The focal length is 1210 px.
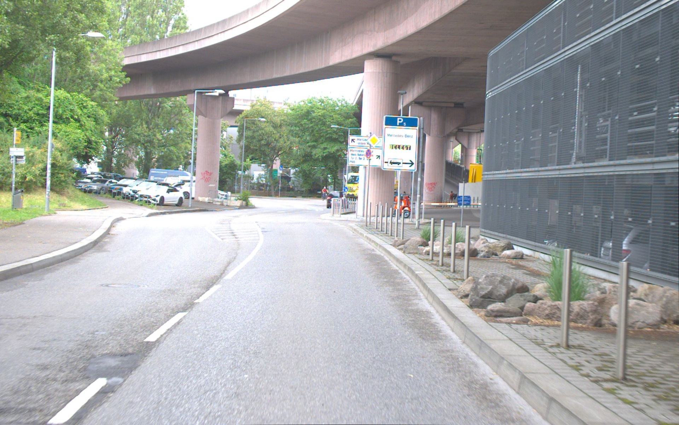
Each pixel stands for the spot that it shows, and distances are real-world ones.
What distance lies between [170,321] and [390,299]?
4.52m

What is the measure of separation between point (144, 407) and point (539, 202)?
75.5ft

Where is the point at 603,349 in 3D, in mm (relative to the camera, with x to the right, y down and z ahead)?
(2520, 1326, 11486)

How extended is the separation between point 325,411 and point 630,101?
14612 millimetres

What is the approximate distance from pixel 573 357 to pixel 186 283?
403 inches

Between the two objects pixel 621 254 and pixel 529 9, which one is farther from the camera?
pixel 529 9

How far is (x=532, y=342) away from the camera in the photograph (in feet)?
38.2

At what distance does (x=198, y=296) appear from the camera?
1790cm

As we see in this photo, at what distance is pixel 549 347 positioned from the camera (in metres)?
11.3

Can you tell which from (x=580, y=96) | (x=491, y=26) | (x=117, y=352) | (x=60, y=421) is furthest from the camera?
(x=491, y=26)

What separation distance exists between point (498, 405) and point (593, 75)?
17275 mm

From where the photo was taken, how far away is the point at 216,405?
8796mm

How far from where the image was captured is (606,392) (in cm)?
878

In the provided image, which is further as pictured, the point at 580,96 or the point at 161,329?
the point at 580,96

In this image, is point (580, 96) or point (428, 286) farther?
point (580, 96)

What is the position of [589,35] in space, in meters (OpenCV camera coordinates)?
(5.31, -3.61, 25.50)

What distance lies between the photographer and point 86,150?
70.8 metres

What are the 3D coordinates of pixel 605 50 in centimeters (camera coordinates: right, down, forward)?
(535, -313, 2418)

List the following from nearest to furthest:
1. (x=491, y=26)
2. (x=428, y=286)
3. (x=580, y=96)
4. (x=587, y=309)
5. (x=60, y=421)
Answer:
(x=60, y=421) < (x=587, y=309) < (x=428, y=286) < (x=580, y=96) < (x=491, y=26)

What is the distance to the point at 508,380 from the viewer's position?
10276 mm

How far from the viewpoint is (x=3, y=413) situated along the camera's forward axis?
27.3ft

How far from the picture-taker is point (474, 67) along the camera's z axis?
7621cm

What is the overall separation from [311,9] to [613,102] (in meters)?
47.1
